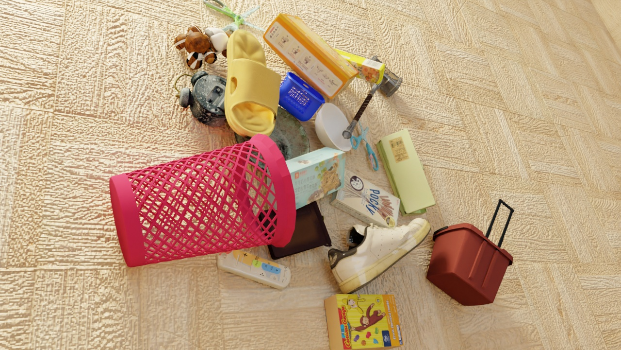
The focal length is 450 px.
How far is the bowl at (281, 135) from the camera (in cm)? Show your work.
Endpoints: (237, 142), (287, 111)
Real size ≈ 11.4 cm
Apparent size = √((287 − 237)² + (142 − 111)²) = 59 px
Depth = focal length × real size / apparent size = 450 × 11.4 / 59 = 86.9 cm
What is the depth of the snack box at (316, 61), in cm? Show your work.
Endpoints: (272, 22), (345, 87)
Real size ≈ 21.2 cm
Apparent size = √((345 − 272)² + (87 − 22)²) = 98 px
Depth = focal length × real size / apparent size = 450 × 21.2 / 98 = 97.3 cm
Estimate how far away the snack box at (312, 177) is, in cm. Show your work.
Endpoints: (292, 184), (345, 165)
Real size ≈ 10.4 cm
Apparent size = √((345 − 292)² + (184 − 165)²) = 56 px
Depth = focal length × real size / apparent size = 450 × 10.4 / 56 = 83.6 cm
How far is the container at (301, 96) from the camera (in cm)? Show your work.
Endpoints: (281, 84), (316, 111)
Real size ≈ 9.2 cm
Apparent size = √((316 − 281)² + (111 − 84)²) = 44 px
Depth = focal length × real size / apparent size = 450 × 9.2 / 44 = 94.1 cm
